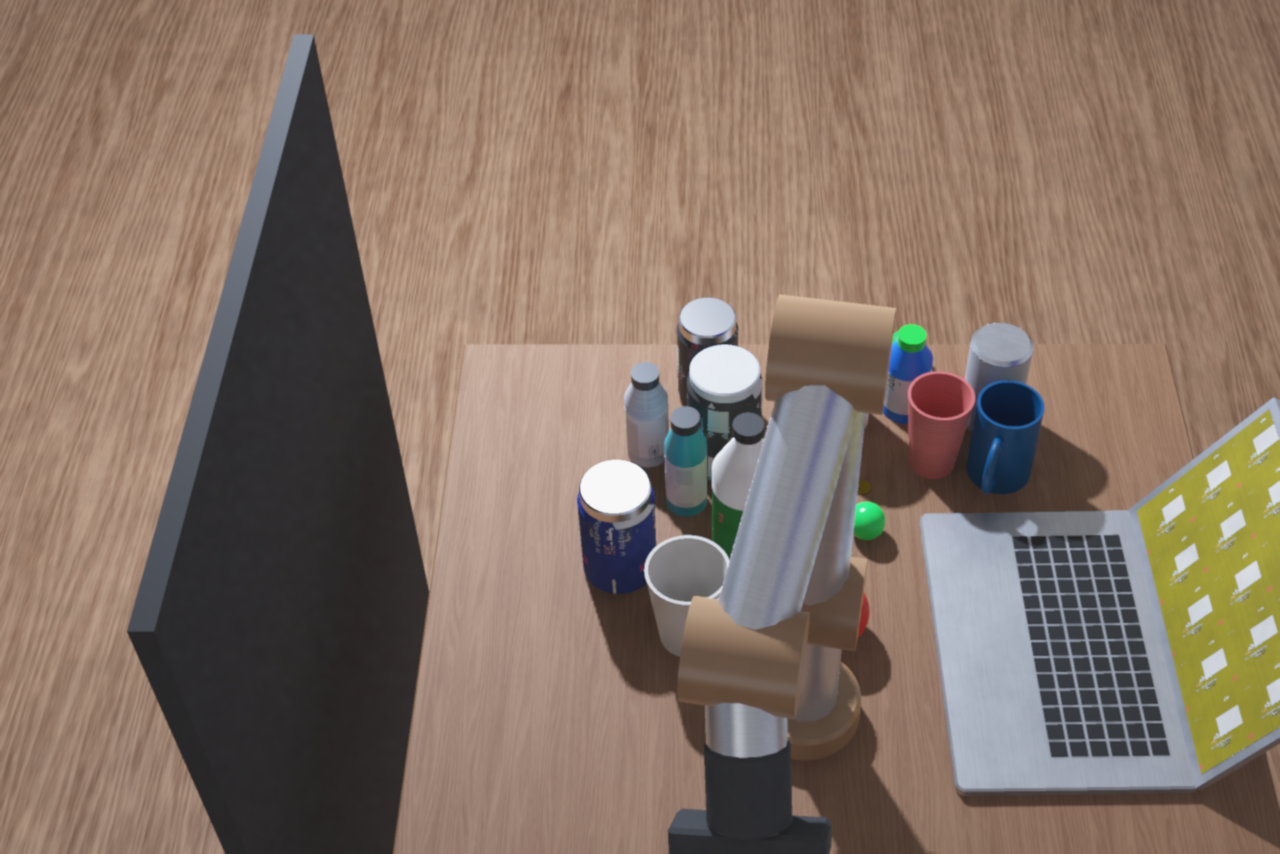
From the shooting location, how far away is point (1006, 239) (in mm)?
3108

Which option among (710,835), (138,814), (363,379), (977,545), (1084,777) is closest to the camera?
(710,835)

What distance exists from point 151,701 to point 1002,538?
1.339 metres

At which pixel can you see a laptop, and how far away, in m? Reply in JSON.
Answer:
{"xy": [1115, 632], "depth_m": 1.699}

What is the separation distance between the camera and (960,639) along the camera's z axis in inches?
66.93

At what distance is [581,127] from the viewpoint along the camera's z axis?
336.4 cm

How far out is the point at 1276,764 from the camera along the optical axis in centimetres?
237.2

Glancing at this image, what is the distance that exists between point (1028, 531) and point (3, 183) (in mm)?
2307

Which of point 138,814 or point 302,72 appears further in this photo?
point 138,814

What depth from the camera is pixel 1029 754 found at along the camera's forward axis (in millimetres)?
1611

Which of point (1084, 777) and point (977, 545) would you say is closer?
point (1084, 777)

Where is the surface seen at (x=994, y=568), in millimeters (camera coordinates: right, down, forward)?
(365, 146, 1757)

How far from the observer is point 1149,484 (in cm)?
184.0

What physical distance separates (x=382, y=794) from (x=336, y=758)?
268 millimetres

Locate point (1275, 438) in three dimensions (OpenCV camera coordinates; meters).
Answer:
(0.614, 0.011, 1.651)

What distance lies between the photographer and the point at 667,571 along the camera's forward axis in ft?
5.566

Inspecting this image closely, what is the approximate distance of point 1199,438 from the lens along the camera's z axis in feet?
9.103

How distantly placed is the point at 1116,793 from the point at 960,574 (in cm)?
27.5

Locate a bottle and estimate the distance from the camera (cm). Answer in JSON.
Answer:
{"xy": [905, 370], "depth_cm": 185.0}
